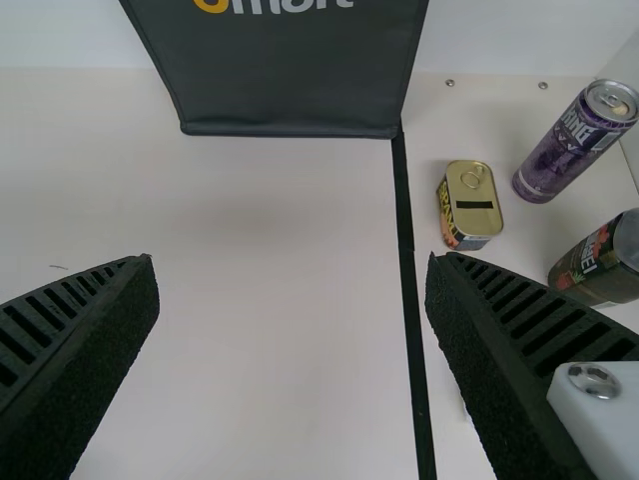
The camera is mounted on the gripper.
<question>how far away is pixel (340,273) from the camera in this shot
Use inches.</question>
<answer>18.0 inches.</answer>
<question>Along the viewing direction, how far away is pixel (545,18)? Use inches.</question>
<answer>20.3 inches.</answer>
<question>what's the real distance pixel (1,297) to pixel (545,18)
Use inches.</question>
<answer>29.8 inches.</answer>
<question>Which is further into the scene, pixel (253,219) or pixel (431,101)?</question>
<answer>Pixel (431,101).</answer>
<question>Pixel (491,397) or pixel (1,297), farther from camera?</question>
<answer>Pixel (1,297).</answer>
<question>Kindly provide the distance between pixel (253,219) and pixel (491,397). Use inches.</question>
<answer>17.0 inches.</answer>
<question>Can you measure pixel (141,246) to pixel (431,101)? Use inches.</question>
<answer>17.5 inches.</answer>
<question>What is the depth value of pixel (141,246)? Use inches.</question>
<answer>18.4 inches.</answer>
